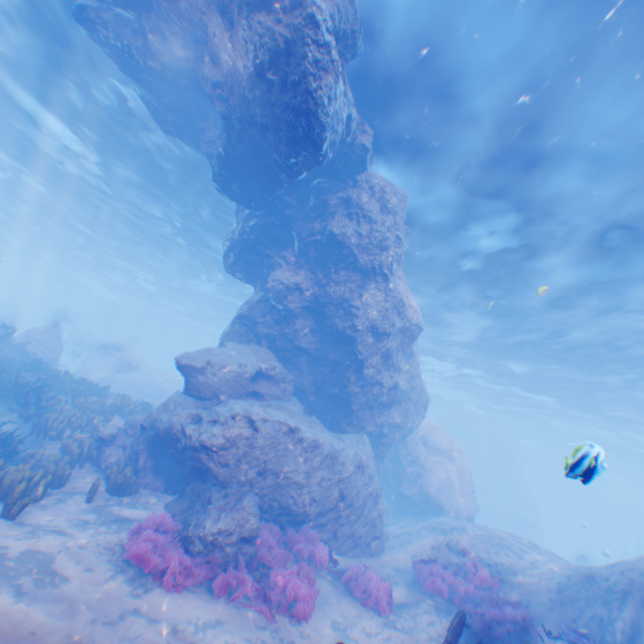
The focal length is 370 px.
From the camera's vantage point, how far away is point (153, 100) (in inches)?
489

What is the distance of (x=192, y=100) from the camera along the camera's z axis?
1268cm

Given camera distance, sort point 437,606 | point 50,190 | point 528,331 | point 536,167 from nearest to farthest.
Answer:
1. point 437,606
2. point 536,167
3. point 528,331
4. point 50,190

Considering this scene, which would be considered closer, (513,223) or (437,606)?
(437,606)

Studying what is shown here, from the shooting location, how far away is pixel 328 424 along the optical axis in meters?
14.8

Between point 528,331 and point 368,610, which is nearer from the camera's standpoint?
point 368,610

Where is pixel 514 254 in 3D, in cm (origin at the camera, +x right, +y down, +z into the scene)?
(828, -290, 1537)

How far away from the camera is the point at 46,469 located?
9.11 meters

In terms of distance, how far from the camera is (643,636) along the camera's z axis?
7.80 meters

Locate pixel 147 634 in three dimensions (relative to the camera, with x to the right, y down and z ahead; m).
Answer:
(-2.71, 4.87, 6.06)

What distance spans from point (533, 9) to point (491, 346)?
70.5 ft

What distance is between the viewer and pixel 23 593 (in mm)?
5582

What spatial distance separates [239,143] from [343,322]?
648 centimetres

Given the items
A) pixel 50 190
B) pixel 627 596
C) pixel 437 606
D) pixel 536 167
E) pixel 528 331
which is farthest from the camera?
pixel 50 190

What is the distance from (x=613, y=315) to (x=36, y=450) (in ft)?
75.7

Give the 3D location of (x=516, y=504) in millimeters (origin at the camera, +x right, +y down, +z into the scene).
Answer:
(21911, 20380, 41248)

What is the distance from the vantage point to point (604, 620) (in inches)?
333

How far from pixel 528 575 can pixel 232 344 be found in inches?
471

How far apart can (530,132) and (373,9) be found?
5.39 m

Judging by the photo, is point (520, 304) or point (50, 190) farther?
point (50, 190)

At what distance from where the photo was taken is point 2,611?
5174 millimetres

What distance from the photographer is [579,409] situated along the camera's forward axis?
32.8 m

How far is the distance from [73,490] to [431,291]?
1798cm
